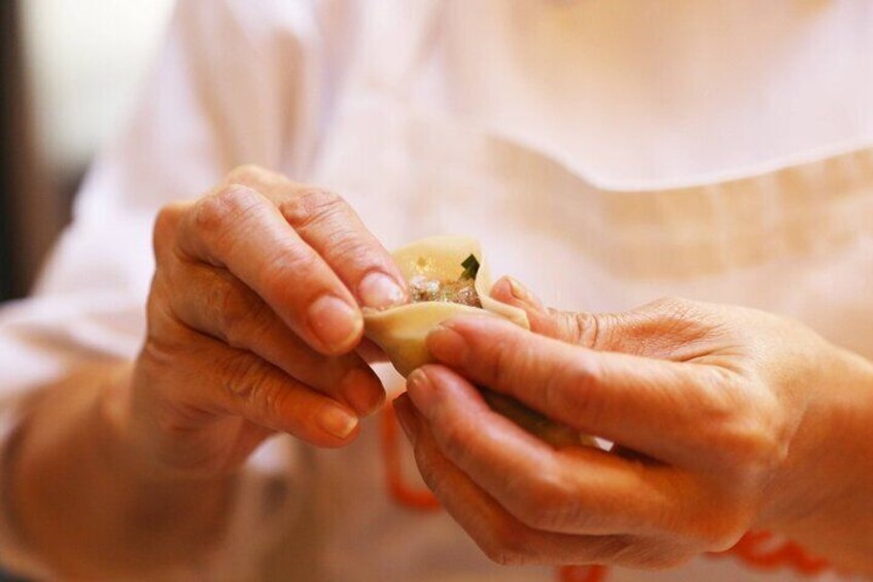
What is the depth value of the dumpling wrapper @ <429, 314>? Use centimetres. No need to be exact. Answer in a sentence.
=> In this image, the depth of the dumpling wrapper @ <429, 314> is roughly 39 cm.
